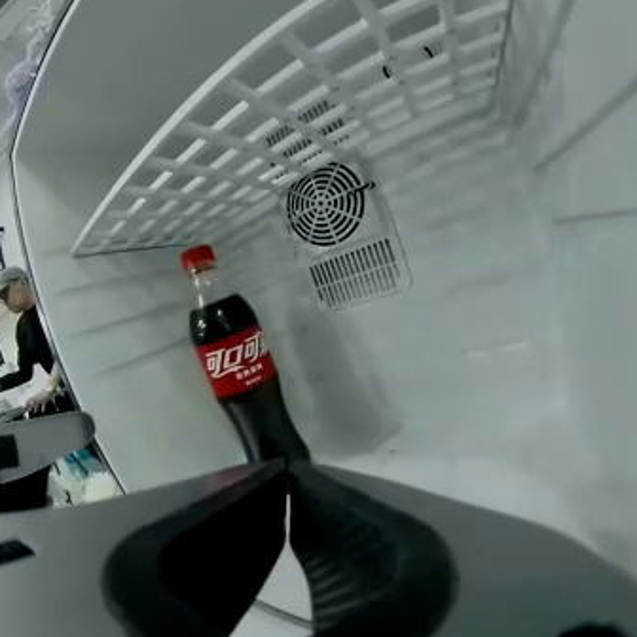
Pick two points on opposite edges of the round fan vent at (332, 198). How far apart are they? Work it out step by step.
Actual size ≈ 8.0 cm
Opposite edges: (297, 234), (356, 175)
Size in pixels = √((356 - 297)² + (234 - 175)²) = 83 px
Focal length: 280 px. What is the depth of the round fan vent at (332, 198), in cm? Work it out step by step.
Distance from the camera = focal length × actual size / size in pixels = 280 × 8.0 / 83 = 27.0 cm
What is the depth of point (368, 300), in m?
0.278
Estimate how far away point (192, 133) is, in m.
0.137
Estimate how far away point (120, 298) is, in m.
0.259
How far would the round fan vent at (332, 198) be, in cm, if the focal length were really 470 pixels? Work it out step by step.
Distance from the camera = focal length × actual size / size in pixels = 470 × 8.0 / 83 = 45.3 cm
